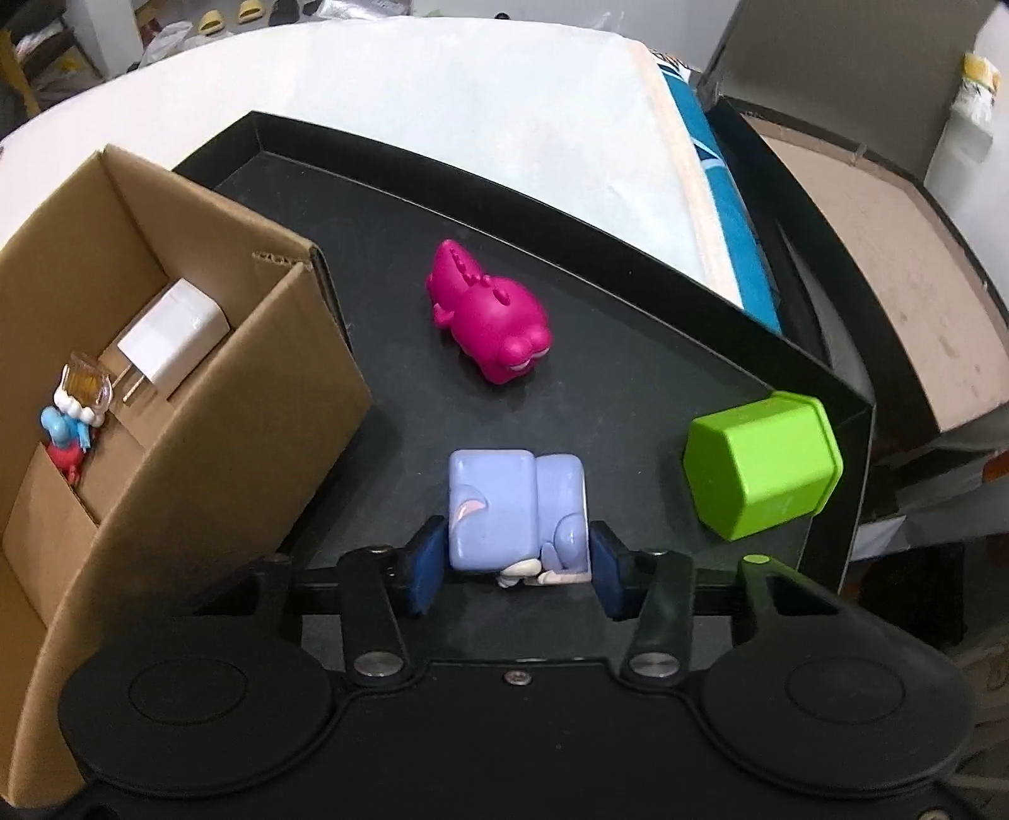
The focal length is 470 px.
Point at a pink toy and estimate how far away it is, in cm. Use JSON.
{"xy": [495, 320], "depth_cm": 17.5}
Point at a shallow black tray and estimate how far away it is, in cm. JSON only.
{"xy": [639, 363], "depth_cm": 21.6}
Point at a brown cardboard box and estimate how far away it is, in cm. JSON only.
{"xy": [197, 479], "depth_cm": 9.3}
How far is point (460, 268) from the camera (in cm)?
18.8
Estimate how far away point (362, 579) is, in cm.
8.3
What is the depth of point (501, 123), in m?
0.277
